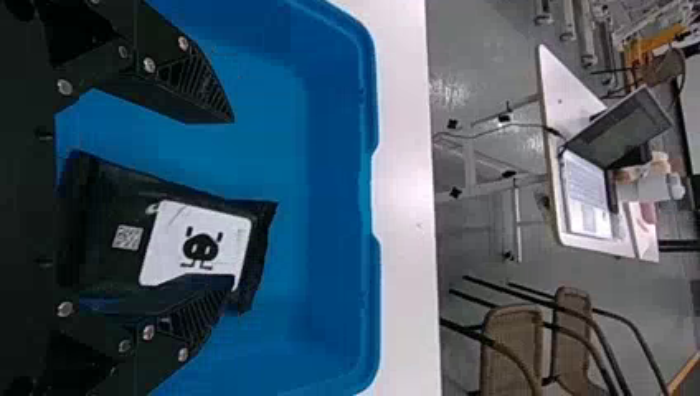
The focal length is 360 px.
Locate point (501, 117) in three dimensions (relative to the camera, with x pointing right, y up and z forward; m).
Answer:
(0.496, 0.268, 1.220)

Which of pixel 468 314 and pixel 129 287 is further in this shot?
pixel 468 314

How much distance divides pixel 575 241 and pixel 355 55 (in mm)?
917

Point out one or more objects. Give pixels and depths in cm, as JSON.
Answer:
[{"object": "package", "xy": [106, 215], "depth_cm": 21.5}]

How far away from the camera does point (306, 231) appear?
34.9 centimetres

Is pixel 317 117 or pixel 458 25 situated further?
pixel 458 25

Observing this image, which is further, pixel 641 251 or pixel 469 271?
pixel 469 271

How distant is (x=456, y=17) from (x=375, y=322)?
2.312m

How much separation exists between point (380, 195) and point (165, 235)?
9.87 inches

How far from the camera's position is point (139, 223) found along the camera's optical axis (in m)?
0.226

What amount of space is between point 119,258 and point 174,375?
9.2 centimetres

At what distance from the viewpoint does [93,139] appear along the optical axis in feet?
0.804

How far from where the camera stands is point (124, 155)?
256 mm

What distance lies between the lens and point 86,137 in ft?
0.795

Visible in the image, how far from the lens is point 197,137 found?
293 mm

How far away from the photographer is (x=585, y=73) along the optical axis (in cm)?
370.3

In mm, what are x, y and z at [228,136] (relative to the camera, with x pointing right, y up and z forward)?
(-110, 52, 311)

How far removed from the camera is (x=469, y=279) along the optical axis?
1785 mm
